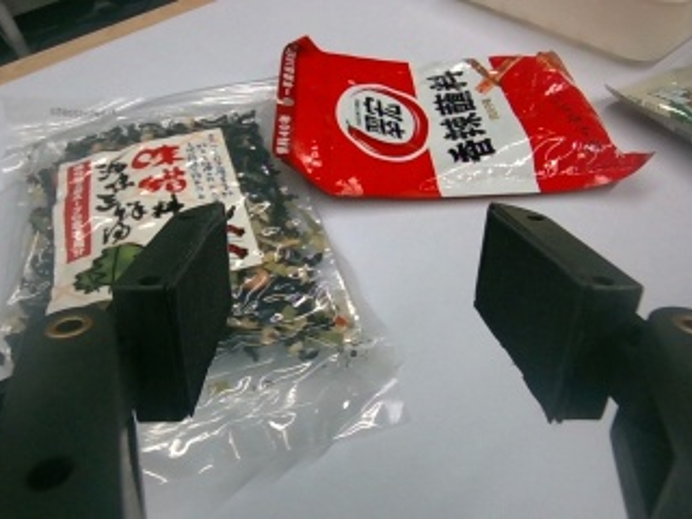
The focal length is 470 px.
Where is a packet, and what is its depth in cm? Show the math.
Position in the image: (468, 126)
Endpoints: (278, 114), (606, 134)
Apparent size = sqrt((606 - 278)^2 + (134 - 114)^2) = 329 px
Physical size: about 20.2 cm
Distance from the camera = focal length * physical size / apparent size = 470 * 20.2 / 329 = 28.9 cm
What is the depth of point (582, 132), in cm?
28.2
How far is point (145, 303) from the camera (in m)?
0.077
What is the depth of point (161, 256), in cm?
8.8
